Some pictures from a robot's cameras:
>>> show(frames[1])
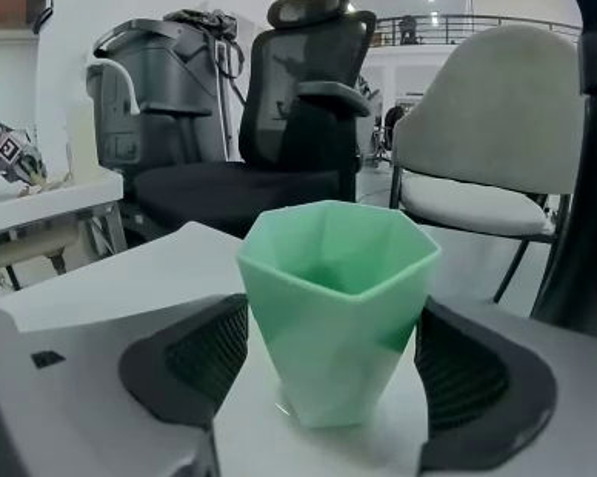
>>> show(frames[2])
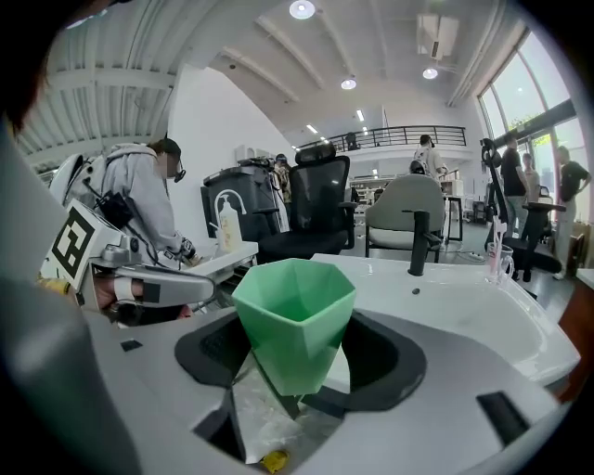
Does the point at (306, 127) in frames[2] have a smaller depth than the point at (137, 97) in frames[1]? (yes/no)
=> No
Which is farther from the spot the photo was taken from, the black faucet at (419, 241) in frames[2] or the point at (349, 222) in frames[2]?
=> The point at (349, 222) in frames[2]
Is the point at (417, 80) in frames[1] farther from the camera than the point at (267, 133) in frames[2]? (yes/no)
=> Yes
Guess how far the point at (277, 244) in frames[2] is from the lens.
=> 79 cm
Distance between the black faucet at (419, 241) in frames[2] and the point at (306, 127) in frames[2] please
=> 613 cm
